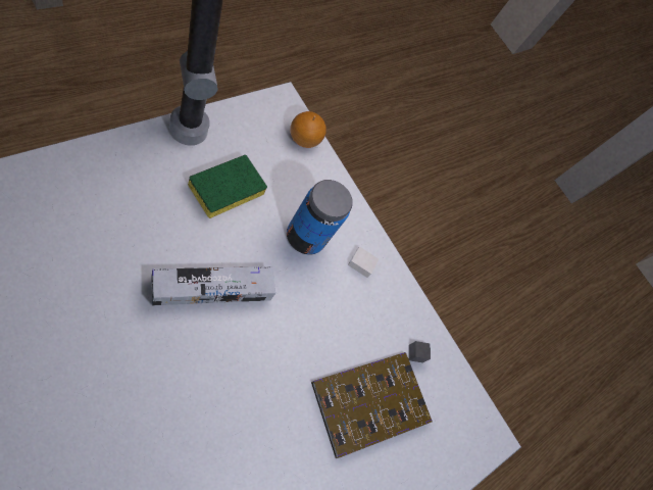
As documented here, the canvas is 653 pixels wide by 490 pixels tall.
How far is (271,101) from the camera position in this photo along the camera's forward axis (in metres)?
1.071

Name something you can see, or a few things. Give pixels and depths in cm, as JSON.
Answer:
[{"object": "sponge", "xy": [227, 186], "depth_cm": 92.8}, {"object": "book", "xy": [370, 403], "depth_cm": 86.6}, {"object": "block", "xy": [419, 351], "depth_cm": 91.8}]

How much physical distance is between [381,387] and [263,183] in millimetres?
400

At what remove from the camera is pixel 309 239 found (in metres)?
0.899

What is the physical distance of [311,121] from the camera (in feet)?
3.286

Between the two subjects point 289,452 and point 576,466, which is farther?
point 576,466

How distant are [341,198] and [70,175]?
0.437m

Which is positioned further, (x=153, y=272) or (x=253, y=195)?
(x=253, y=195)

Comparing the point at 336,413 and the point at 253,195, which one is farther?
the point at 253,195

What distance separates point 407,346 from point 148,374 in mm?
430

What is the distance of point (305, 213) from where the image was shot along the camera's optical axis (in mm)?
859

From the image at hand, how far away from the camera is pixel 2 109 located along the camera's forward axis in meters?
1.664

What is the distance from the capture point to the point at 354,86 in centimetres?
219.1

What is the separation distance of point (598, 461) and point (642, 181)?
1.370 m

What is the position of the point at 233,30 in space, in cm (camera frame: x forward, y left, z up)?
(210.3, 36.1, 83.1)

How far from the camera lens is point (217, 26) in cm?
75.4

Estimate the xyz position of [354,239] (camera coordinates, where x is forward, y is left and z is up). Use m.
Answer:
(1.001, -0.052, 0.010)

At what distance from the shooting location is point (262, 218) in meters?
0.956
